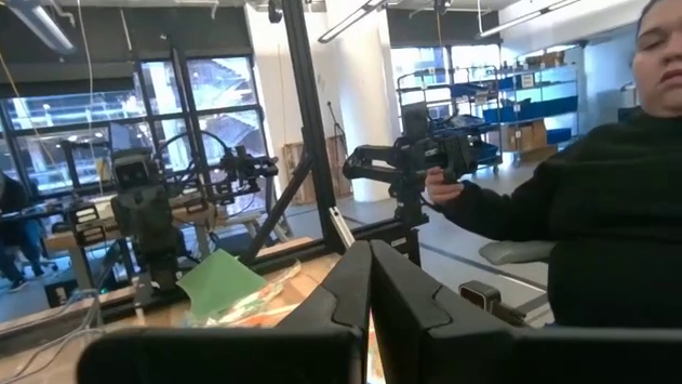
<question>distance camera the surface at 477,66
Reply in plain English.</question>
<answer>From the viewpoint of this photo, the surface at 477,66 is 5.13 m away.</answer>
<question>distance camera the surface at 410,58
Reply in plain English.</question>
<answer>The surface at 410,58 sits 4.93 m from the camera.</answer>
<question>Distance, the surface at 503,279 to the surface at 101,44? Reply in plain English.</question>
<answer>Between the surface at 503,279 and the surface at 101,44, the distance is 4.33 m.</answer>
<question>What's the depth to the surface at 101,44? Reply in plain English.</question>
<answer>The surface at 101,44 appears at a camera distance of 3.60 m.</answer>
<question>I need the depth offset of the surface at 366,198 relative to the surface at 529,288, please. Reply in plain English.</question>
<answer>In this image, the surface at 366,198 is behind the surface at 529,288 by roughly 2.52 m.</answer>
<question>Looking at this photo, is the surface at 170,255 farther from the camera than the surface at 503,279?</question>
<answer>no</answer>
